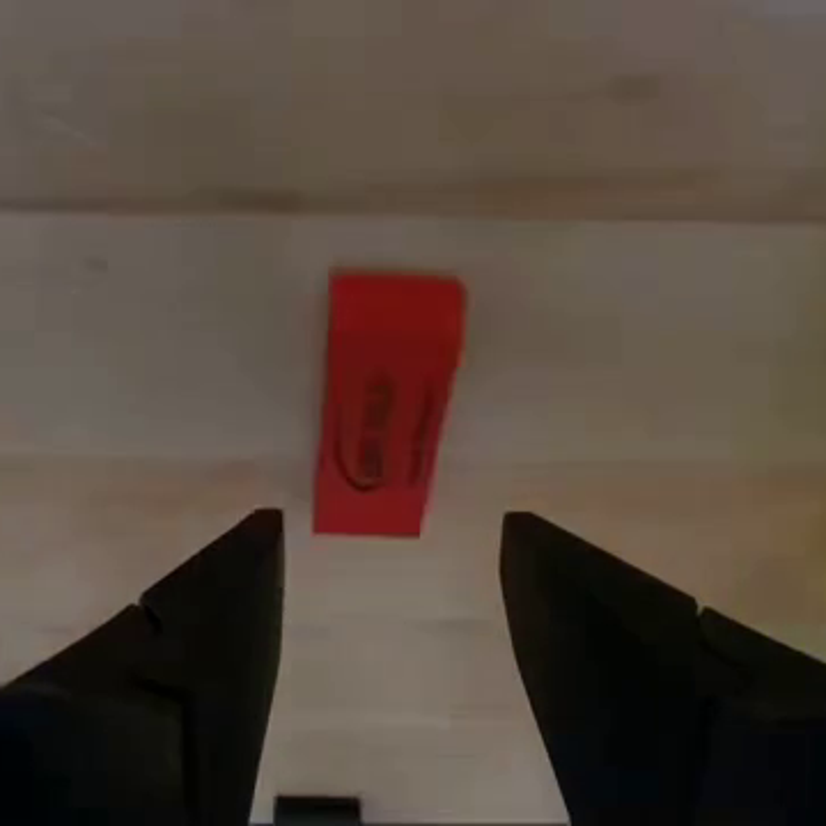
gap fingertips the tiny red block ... 24 millimeters
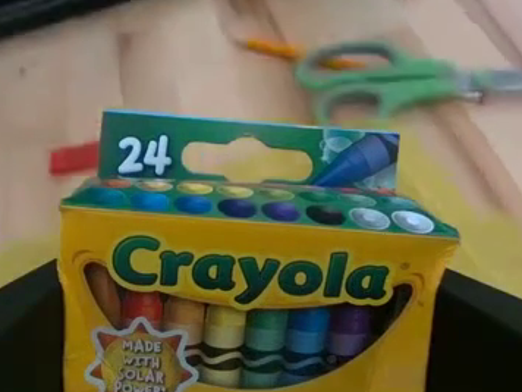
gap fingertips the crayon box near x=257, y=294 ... 21 millimeters
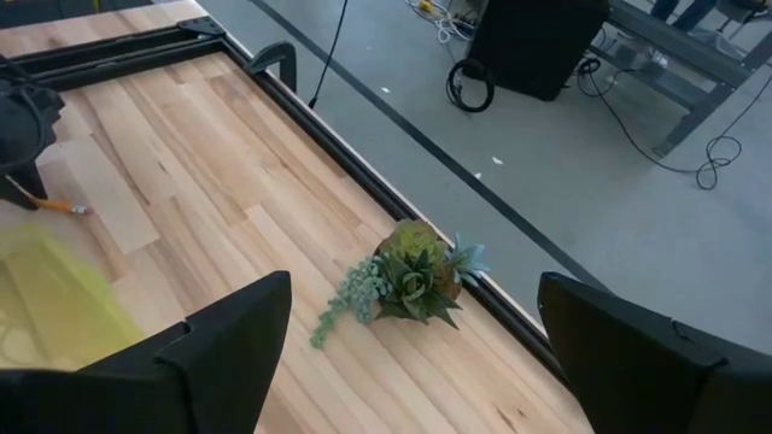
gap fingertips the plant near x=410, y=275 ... 272 millimeters
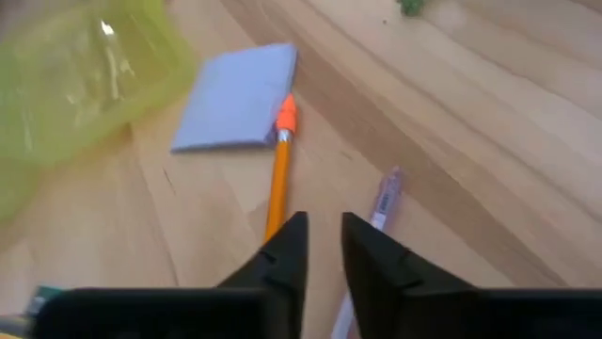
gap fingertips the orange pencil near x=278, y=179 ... 61 millimeters
